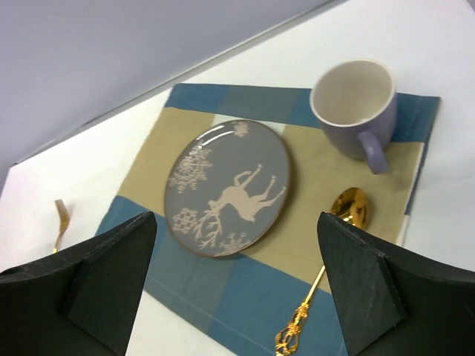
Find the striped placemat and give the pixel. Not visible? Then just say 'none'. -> (223, 297)
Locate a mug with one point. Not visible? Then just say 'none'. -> (355, 100)
